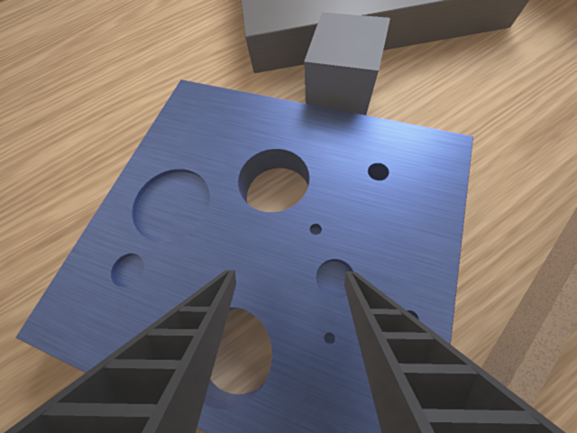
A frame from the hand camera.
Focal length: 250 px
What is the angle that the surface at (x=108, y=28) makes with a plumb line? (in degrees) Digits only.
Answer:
90
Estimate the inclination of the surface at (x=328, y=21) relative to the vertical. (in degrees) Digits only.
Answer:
90
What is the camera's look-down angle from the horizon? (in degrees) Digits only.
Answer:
68
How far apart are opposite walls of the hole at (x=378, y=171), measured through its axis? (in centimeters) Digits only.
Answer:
1
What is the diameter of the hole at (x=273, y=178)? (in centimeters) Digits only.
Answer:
4
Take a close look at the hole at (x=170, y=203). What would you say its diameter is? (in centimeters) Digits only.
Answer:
4
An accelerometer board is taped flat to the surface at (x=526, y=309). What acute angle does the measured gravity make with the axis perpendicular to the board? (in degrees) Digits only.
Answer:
90
